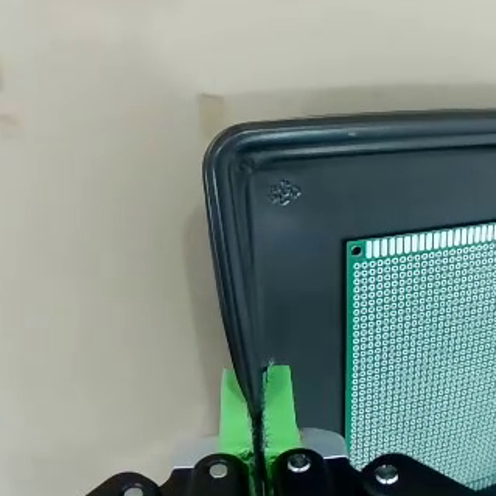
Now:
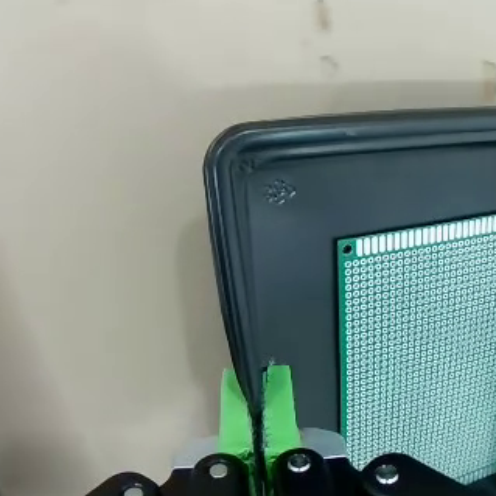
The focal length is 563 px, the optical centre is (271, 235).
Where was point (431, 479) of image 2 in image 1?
on the gripper
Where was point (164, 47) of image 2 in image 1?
out of view
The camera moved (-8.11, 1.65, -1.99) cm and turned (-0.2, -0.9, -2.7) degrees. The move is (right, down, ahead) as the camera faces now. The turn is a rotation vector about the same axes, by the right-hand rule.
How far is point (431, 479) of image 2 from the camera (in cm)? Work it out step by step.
Match in image 1: it moves with the camera, so can't triangulate
Depth by eye ≈ 9.6 cm
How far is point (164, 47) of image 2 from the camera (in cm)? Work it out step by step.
Match in image 1: out of view, so can't triangulate
Depth by eye ≈ 14.2 cm
